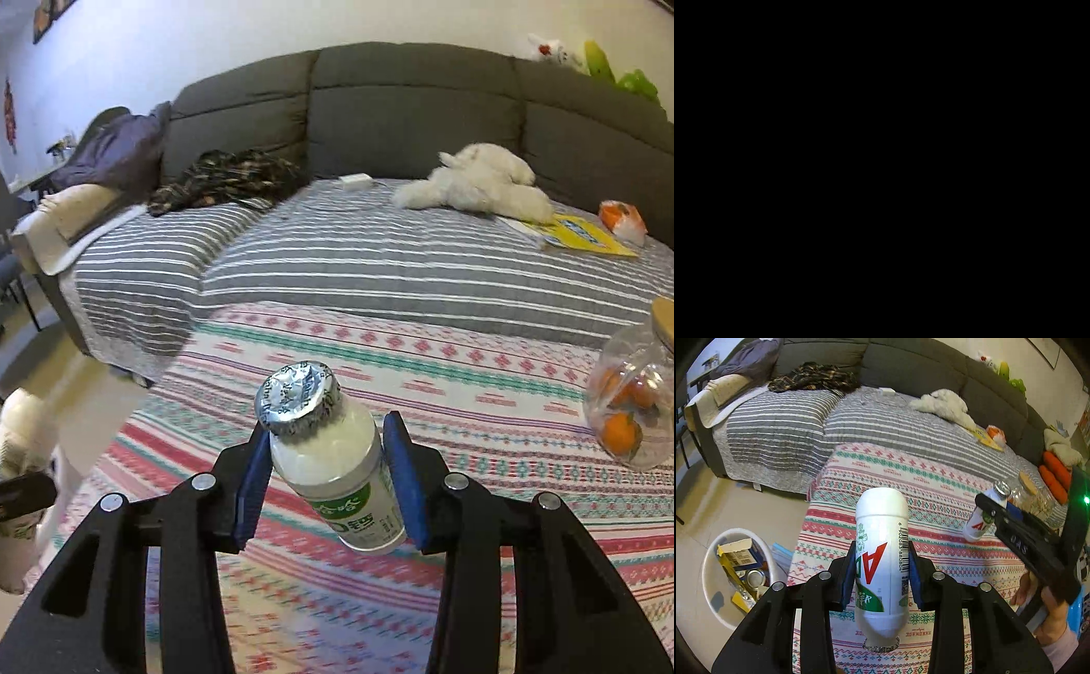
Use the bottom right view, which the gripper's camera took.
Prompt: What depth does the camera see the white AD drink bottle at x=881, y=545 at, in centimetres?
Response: That's 9.7 centimetres.

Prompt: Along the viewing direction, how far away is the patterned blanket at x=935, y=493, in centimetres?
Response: The camera is 35.0 centimetres from the patterned blanket at x=935, y=493.

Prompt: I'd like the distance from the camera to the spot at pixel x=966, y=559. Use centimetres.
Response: About 27.0 centimetres.

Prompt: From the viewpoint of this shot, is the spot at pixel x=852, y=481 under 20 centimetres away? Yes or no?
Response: no

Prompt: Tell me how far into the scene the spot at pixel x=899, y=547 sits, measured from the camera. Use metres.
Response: Around 0.099 metres.

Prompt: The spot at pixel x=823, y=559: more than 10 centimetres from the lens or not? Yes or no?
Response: yes

